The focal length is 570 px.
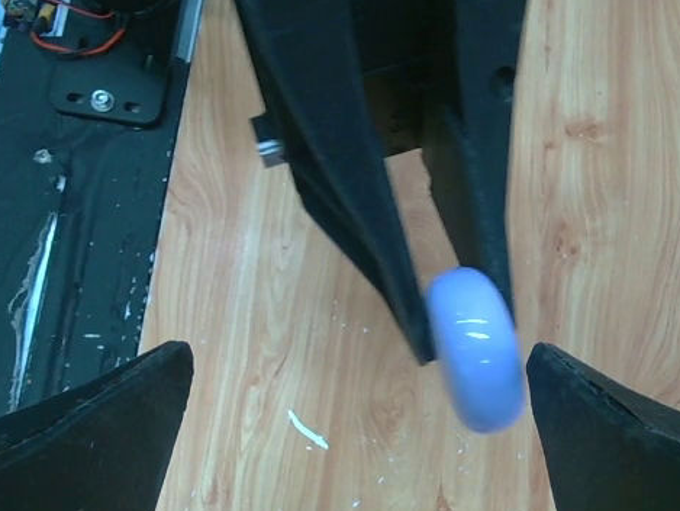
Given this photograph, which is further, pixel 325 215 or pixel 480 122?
pixel 325 215

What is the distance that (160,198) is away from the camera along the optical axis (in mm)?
377

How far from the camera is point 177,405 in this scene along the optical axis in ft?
0.473

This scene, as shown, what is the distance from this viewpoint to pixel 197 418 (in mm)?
351

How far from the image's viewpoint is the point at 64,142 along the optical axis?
0.377 m

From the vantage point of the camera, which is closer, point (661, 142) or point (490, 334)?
point (490, 334)

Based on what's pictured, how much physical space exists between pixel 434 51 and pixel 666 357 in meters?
0.321

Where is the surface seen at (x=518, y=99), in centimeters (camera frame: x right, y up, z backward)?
(13.1, 11.4, -40.9)

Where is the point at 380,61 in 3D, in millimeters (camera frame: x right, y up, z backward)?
(12, 56, -167)

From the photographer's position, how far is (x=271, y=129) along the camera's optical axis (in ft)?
0.655

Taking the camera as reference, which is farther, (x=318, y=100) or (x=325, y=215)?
(x=325, y=215)

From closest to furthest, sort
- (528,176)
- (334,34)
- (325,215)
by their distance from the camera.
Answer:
(334,34) < (325,215) < (528,176)

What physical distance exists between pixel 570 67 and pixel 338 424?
30.9 cm

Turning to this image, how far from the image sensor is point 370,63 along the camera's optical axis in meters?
0.166

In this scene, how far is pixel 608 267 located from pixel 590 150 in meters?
0.088

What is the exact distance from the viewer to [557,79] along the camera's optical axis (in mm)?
414

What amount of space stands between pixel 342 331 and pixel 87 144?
0.204 metres

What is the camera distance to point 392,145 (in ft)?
0.679

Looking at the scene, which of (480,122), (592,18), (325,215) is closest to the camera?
(480,122)

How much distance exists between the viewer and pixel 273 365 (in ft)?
1.183

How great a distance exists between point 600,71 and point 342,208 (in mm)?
337

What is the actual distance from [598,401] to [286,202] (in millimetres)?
300

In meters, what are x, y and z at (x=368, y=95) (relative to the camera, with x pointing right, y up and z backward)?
(0.009, 0.050, -0.179)
